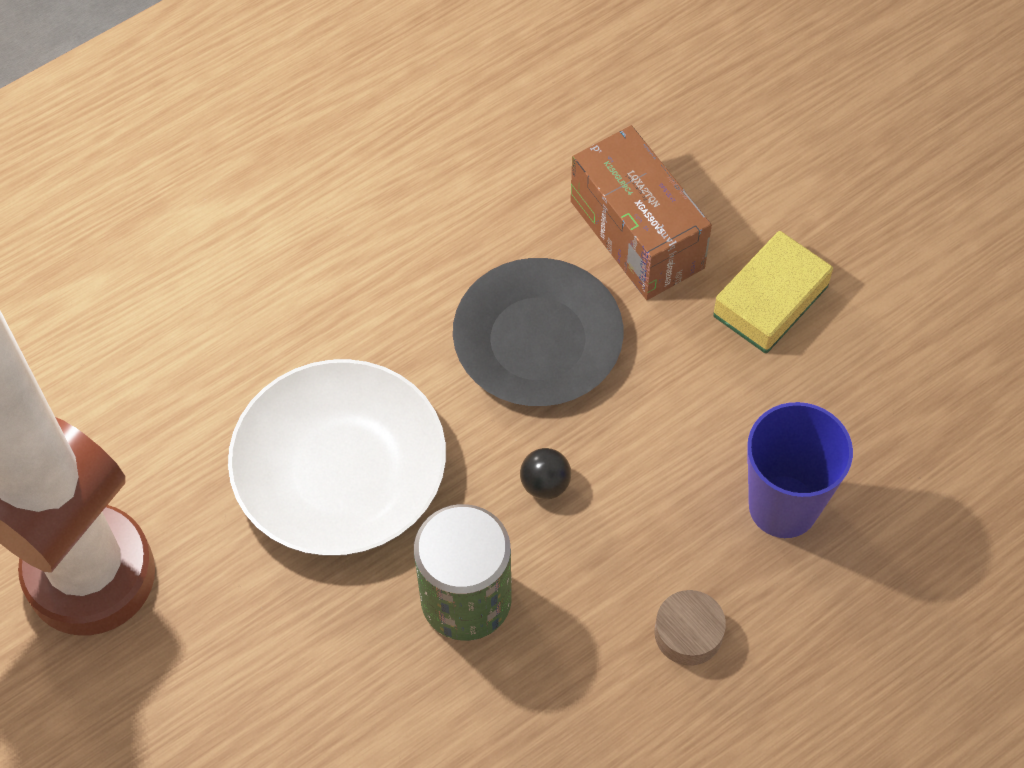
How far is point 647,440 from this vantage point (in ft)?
5.223

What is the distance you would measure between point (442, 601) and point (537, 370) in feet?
0.873

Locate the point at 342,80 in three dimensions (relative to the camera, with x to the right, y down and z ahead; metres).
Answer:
(-0.160, -0.287, 1.773)

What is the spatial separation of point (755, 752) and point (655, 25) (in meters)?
0.719

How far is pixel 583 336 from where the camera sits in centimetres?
163.6

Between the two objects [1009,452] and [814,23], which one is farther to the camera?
[814,23]

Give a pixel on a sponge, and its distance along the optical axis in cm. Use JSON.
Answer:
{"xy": [772, 291], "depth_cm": 162.2}

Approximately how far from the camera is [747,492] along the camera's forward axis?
1.568 metres

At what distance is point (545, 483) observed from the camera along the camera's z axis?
1534 millimetres

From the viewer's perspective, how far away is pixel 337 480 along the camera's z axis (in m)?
1.572

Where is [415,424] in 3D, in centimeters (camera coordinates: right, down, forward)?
(-8.1, 3.4, 158.1)

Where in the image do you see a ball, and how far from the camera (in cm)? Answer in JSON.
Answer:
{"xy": [545, 473], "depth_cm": 153.3}

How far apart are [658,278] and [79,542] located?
0.546m

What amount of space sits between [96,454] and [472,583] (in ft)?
0.967

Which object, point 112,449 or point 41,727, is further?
point 112,449

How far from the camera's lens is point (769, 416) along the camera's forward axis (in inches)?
58.45

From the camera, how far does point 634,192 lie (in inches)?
63.90

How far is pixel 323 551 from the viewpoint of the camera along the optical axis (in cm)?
150.9
